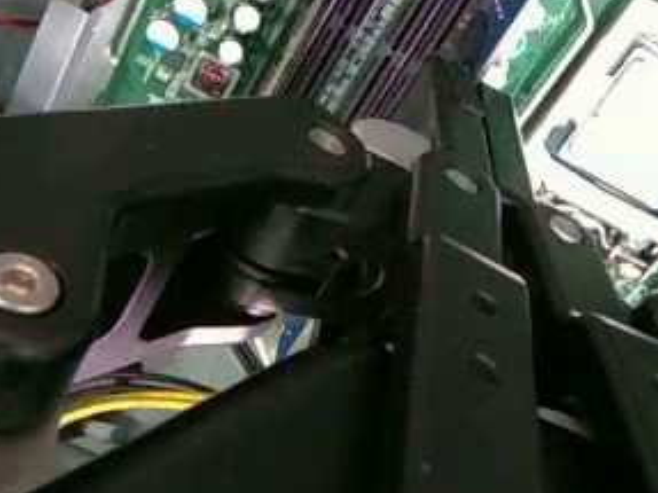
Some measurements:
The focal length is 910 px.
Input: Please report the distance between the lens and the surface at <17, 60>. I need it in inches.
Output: 9.5 in
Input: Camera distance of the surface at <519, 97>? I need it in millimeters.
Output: 215 mm
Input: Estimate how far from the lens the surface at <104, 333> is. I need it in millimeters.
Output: 97 mm
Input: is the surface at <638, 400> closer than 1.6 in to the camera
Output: no
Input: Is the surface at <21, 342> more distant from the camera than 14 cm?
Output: no
